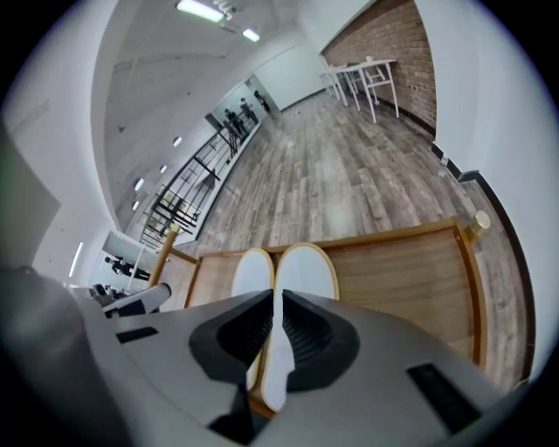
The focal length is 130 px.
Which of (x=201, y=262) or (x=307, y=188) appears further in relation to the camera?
(x=307, y=188)

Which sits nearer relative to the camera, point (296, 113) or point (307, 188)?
point (307, 188)

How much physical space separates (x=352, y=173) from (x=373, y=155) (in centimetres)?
31.6

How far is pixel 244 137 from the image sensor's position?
4.805 meters

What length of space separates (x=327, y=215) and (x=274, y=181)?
1022 millimetres

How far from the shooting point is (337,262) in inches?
7.52

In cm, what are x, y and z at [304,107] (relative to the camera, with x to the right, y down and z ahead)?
(81.1, -375.9, 329.3)

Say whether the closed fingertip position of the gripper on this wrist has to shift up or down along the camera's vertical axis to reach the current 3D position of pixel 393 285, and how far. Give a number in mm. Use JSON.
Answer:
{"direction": "down", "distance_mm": 23}

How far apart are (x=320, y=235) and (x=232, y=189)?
2.143 metres

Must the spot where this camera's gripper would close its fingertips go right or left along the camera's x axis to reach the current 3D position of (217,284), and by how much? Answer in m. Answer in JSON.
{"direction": "left", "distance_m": 0.155}

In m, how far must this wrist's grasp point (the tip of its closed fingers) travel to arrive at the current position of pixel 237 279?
0.200

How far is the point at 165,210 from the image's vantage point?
6.402 feet

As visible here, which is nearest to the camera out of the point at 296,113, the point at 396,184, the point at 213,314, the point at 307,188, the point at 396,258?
the point at 213,314

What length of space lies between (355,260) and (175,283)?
9.762ft

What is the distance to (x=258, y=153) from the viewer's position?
2882mm

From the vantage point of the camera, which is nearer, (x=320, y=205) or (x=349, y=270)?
(x=349, y=270)

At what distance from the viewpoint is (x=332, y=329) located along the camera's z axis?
6.6cm

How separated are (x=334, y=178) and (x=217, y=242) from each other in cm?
172.2

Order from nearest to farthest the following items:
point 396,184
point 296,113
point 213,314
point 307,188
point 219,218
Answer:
point 213,314 < point 396,184 < point 307,188 < point 219,218 < point 296,113

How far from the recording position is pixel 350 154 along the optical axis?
122.3cm

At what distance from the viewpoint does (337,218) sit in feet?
3.165

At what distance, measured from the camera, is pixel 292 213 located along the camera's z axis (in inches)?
49.92

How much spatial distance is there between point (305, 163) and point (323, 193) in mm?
656

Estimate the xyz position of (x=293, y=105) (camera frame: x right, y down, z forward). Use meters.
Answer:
(0.609, -5.159, 4.407)

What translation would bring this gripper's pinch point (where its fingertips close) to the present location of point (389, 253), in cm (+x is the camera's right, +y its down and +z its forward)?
(16.3, -1.5, 4.7)

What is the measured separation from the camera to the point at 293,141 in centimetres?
215.0

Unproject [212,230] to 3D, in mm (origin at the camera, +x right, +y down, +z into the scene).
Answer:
(-1117, 68, 2104)
